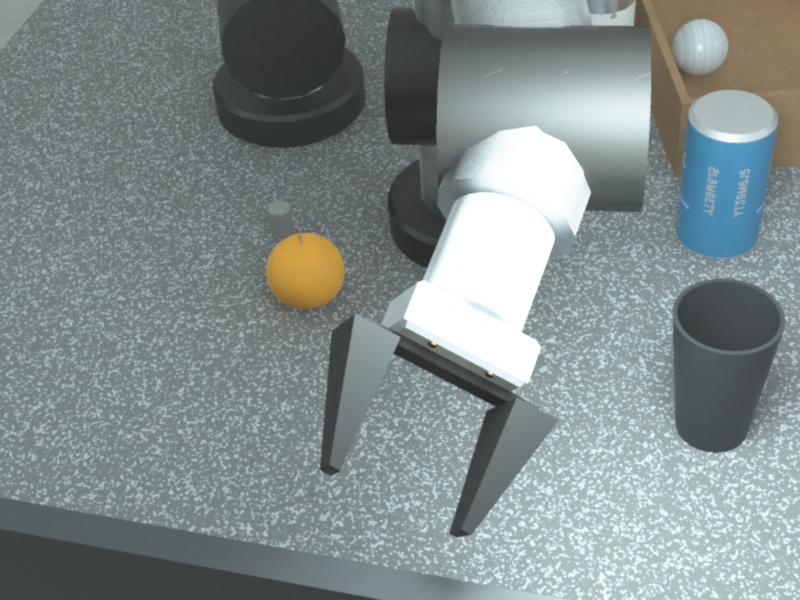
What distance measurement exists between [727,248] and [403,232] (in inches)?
10.08

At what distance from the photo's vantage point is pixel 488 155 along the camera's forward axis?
2.245 ft

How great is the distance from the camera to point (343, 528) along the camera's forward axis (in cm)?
86.5

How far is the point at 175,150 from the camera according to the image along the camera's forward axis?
1.190 meters

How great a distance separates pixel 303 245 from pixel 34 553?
1.153ft

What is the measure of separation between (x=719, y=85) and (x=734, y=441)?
44.2 centimetres

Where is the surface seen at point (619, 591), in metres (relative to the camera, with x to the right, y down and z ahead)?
(0.138, 0.183, 0.817)

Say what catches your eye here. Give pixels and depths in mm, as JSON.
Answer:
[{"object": "ball", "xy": [699, 47], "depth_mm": 1187}, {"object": "can", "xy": [725, 173], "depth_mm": 975}]

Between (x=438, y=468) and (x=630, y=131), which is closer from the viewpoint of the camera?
(x=630, y=131)

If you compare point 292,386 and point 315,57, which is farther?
point 315,57

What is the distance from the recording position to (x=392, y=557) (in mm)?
846

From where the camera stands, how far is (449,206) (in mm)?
718

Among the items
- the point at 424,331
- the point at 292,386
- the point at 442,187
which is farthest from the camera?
the point at 292,386

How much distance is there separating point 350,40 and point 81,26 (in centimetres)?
28.9

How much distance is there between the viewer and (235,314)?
1.024 m

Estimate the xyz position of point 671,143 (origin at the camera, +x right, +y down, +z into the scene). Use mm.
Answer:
(234, -135, 1119)

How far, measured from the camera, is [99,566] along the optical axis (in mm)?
715

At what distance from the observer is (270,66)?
1.132 m
